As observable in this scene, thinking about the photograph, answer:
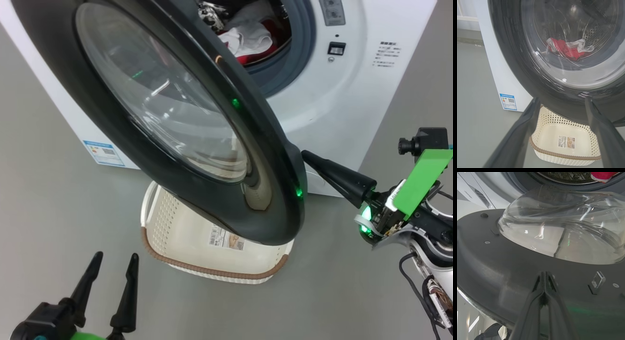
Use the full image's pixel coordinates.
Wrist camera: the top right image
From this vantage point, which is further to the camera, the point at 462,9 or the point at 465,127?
the point at 462,9

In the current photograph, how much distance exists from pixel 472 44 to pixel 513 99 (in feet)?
2.830

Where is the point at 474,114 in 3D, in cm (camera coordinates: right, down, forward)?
(-30.8, 14.6, 59.0)

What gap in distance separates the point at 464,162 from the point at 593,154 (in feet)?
1.613

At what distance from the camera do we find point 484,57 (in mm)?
985

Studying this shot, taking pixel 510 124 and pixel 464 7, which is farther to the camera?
pixel 464 7

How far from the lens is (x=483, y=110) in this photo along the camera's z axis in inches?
23.97

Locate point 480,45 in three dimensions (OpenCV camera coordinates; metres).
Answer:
(-0.522, -0.331, 1.115)

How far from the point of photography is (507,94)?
53.3cm

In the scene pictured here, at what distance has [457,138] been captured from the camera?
49.6cm

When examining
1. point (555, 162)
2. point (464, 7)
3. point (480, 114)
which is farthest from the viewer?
point (464, 7)

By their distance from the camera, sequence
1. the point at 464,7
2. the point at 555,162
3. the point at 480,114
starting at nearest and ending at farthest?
1. the point at 555,162
2. the point at 480,114
3. the point at 464,7

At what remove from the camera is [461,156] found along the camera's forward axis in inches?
17.65

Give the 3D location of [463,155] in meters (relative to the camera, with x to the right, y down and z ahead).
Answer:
(-0.284, 0.262, 0.450)

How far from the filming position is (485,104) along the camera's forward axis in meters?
0.639

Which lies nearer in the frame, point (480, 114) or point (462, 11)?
point (480, 114)

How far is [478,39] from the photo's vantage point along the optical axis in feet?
3.556

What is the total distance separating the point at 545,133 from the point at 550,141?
0.042 m

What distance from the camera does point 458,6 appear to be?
1031 mm

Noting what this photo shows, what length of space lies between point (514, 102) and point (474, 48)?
78.5 centimetres

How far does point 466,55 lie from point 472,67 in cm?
18.8

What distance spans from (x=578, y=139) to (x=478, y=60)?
0.884 meters

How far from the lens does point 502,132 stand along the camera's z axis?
0.524m
